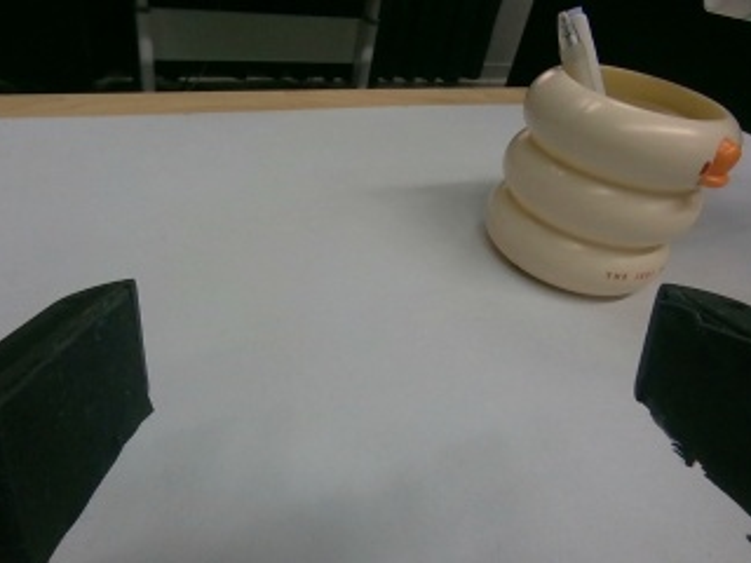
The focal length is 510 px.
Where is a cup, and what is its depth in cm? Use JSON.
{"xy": [618, 155], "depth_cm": 22.5}
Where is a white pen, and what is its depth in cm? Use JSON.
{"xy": [578, 57], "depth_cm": 25.2}
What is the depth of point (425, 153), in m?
0.393
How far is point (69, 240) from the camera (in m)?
0.249
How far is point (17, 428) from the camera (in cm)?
6.0
